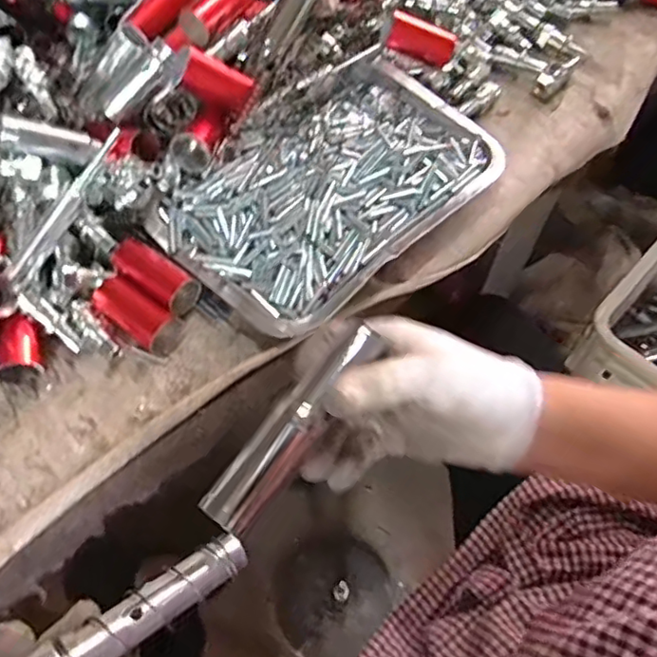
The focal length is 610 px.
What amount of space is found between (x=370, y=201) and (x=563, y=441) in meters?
0.229

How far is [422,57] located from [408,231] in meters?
0.196

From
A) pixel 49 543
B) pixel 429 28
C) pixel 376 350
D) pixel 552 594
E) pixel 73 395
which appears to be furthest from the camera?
pixel 429 28

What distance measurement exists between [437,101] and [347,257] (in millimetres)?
181

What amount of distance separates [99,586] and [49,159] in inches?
25.57

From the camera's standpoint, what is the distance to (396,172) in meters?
0.476

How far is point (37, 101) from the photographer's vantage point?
456 mm

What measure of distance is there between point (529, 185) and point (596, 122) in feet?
0.351

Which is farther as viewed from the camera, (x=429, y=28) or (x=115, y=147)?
(x=429, y=28)

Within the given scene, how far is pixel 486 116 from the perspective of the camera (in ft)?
1.836

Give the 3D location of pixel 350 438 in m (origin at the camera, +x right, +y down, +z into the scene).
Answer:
(0.012, 0.060, 0.331)

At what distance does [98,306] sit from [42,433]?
9.4cm

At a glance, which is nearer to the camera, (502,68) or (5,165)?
(5,165)

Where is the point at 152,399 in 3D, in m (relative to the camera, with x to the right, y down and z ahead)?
(-0.120, 0.048, 0.415)

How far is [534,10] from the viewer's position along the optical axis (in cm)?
61.1

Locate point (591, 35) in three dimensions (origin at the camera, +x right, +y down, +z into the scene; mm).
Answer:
(271, -301, 624)

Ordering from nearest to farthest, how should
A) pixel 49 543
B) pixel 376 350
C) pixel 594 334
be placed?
pixel 376 350, pixel 49 543, pixel 594 334

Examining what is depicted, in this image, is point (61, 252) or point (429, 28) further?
point (429, 28)

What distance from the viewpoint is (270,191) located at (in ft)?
1.488

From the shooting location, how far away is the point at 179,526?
36.66 inches

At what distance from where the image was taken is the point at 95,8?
528 millimetres

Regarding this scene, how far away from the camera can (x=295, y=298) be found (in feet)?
1.409

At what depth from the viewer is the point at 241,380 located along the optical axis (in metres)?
0.413
